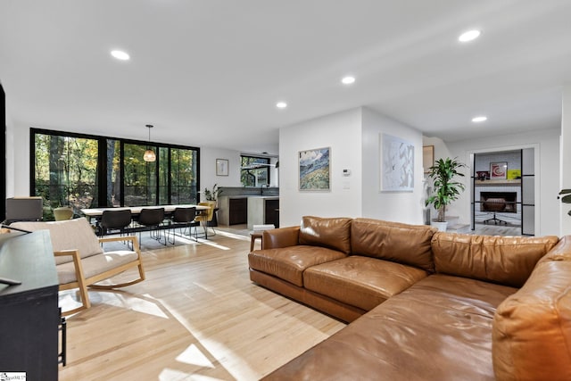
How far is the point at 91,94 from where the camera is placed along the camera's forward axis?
3572 mm

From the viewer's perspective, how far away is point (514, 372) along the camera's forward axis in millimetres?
700

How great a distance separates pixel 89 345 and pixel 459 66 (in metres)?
4.14

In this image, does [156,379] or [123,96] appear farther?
[123,96]

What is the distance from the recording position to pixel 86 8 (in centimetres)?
189

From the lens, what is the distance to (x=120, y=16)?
1.98 m

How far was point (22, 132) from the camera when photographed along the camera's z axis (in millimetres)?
5340

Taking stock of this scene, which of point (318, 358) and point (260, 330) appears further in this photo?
point (260, 330)

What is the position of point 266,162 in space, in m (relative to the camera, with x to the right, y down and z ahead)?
(-0.76, -1.09, 10.38)

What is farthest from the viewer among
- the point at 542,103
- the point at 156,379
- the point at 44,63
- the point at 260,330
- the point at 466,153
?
the point at 466,153

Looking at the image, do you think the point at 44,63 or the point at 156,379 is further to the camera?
the point at 44,63

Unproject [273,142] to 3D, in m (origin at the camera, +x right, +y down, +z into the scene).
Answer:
(-0.34, -1.35, 7.36)

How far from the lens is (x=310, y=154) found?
16.1 feet

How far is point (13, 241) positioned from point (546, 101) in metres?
6.05

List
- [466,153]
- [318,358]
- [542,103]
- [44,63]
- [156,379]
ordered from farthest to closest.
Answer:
[466,153]
[542,103]
[44,63]
[156,379]
[318,358]

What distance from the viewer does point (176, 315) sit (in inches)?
92.4

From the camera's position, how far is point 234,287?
299cm

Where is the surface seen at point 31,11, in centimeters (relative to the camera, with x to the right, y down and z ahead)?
(-185, -131, 192)

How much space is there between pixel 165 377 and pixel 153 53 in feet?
8.76

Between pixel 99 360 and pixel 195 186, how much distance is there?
6663 mm

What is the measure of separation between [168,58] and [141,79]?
73 centimetres

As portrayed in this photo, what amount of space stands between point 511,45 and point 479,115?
2594 mm

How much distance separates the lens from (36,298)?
2.12 feet
